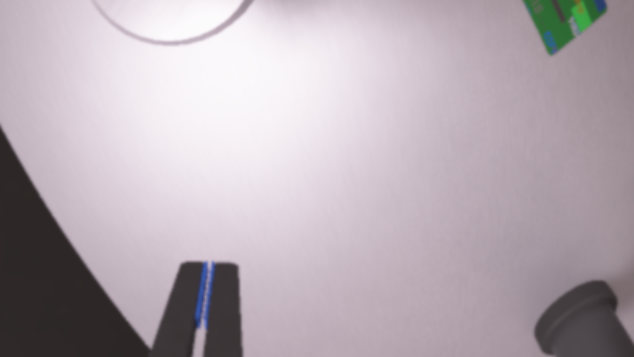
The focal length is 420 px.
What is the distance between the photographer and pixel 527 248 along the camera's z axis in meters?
0.30

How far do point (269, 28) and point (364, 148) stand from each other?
0.282 ft

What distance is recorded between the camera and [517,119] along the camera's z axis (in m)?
0.24

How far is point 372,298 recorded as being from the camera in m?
0.31

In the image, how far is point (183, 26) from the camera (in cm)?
16.3

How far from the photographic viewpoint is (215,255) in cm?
27.6

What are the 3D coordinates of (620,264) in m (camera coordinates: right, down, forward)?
(0.289, 0.086, 0.327)

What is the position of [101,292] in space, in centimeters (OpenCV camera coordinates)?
(-43.7, 24.3, 77.4)

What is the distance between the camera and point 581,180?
0.881 feet

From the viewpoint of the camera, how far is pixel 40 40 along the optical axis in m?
0.19

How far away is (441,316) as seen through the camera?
32.9 centimetres

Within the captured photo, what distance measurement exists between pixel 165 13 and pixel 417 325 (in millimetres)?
297

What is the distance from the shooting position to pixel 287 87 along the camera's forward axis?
0.22 m

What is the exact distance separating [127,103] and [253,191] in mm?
90

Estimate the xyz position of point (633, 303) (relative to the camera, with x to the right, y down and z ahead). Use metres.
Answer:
(0.353, 0.143, 0.368)
